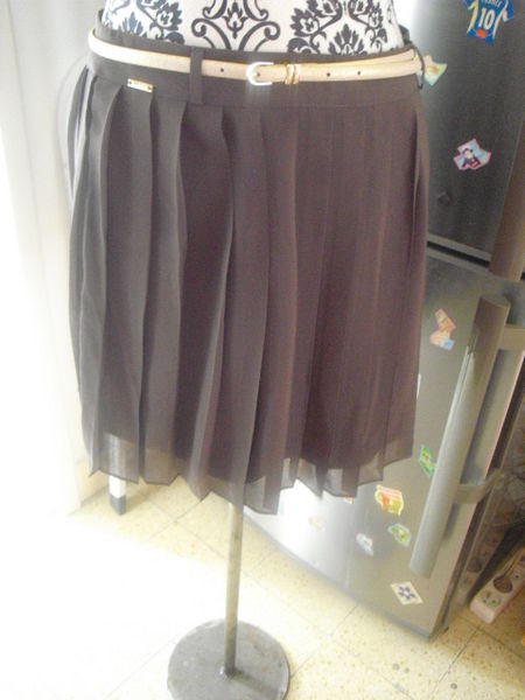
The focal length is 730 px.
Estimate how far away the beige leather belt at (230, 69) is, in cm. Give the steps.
Opposite edges: (93, 54), (423, 71)
True span ≈ 30.8 cm
Span in pixels = √((423 − 93)² + (71 − 54)²) = 330 px
Distance = focal length × true span / span in pixels = 730 × 30.8 / 330 = 68.1 cm
